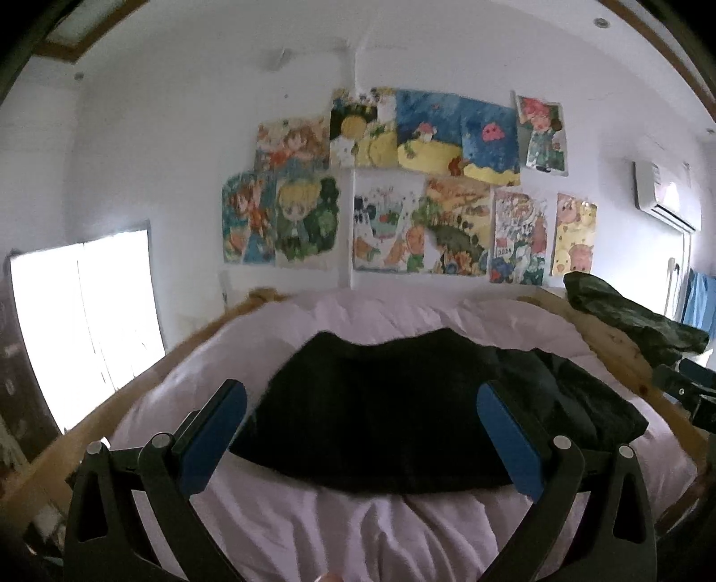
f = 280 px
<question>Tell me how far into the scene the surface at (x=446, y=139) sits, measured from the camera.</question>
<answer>33.8 inches</answer>
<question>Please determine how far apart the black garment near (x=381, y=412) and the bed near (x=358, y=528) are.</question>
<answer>5.0 inches</answer>
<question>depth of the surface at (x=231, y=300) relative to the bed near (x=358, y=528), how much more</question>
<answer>34.1 inches</answer>
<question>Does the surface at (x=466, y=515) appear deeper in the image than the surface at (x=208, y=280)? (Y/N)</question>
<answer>N</answer>
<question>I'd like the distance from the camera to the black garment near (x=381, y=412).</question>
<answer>10.1 inches</answer>
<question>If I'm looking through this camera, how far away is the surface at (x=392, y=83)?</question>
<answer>32.0 inches</answer>
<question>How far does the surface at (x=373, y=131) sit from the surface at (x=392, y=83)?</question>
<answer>9.8 inches</answer>
